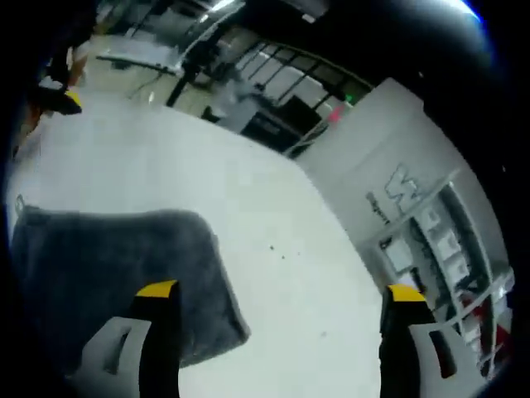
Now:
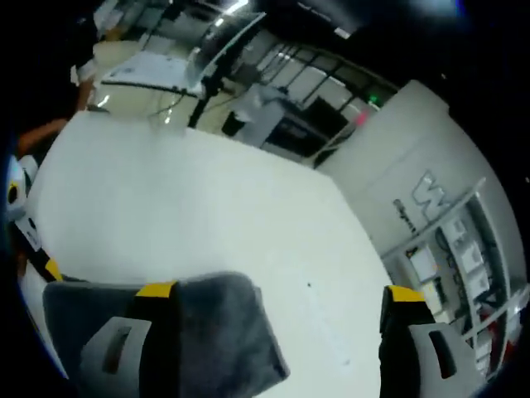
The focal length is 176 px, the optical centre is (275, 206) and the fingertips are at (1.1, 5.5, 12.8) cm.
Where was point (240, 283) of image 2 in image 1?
[195, 222]
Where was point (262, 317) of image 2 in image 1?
[217, 264]
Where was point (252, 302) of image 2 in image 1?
[206, 243]
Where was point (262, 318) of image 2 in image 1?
[217, 265]
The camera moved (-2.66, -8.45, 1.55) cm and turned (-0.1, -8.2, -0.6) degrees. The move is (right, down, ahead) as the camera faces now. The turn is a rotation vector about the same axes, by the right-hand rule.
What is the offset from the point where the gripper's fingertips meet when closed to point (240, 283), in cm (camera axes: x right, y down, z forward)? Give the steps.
In image 1: (195, 222)
Lens distortion: too large to triangulate
Depth: about 22.1 cm
Right of the camera: about -4.8 cm
Down from the camera: about 10.4 cm
Offset = (right, down, depth) - fingertips = (-4.8, 10.4, 22.1) - (1.1, 5.5, 12.8) = (-5.9, 4.9, 9.3) cm
Would the fingertips close on that exact spot? no
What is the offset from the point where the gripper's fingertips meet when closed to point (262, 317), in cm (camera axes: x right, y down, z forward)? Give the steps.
In image 1: (217, 264)
Lens distortion: too large to triangulate
Depth: about 21.0 cm
Right of the camera: about -1.8 cm
Down from the camera: about 15.5 cm
Offset = (right, down, depth) - fingertips = (-1.8, 15.5, 21.0) - (1.1, 5.5, 12.8) = (-2.9, 10.0, 8.2) cm
Would the fingertips close on that exact spot? no
